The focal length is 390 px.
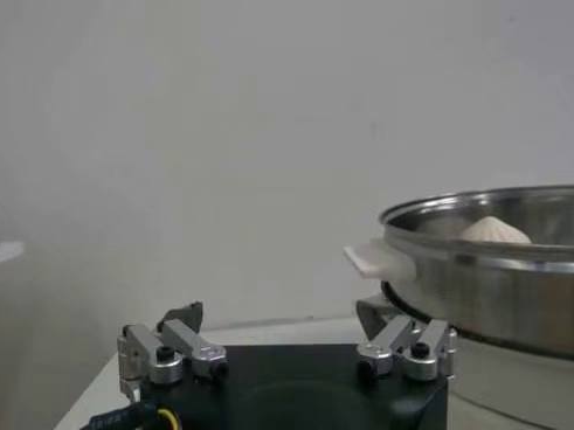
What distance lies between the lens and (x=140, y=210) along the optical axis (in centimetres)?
65.6

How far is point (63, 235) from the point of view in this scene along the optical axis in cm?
65.8

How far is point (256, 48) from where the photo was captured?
2.034 ft

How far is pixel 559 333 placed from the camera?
0.252 m

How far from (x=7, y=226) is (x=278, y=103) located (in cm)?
52.8

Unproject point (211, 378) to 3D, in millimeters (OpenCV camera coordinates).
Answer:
(-32, 69, 161)

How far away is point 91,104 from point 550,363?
26.64 inches

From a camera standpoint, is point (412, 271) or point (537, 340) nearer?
point (537, 340)

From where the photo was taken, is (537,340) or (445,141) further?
(445,141)

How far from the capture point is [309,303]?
0.695 metres

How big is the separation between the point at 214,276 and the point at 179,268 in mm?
64

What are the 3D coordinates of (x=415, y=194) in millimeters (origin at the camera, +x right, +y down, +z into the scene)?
(215, -34, 669)

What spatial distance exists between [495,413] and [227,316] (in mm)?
483

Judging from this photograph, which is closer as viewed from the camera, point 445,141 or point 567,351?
point 567,351

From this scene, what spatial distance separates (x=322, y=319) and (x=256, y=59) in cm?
45.9

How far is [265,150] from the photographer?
0.647m

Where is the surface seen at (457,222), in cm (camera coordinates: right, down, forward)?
(20.3, 0.9, 47.7)

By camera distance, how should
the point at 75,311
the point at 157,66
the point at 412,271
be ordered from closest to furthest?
the point at 412,271, the point at 157,66, the point at 75,311

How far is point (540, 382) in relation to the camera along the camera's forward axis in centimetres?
26.4

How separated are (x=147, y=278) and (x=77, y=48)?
0.404m

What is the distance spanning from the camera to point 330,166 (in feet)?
2.151

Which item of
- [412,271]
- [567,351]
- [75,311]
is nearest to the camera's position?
[567,351]

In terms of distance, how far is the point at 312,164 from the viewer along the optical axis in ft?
2.145
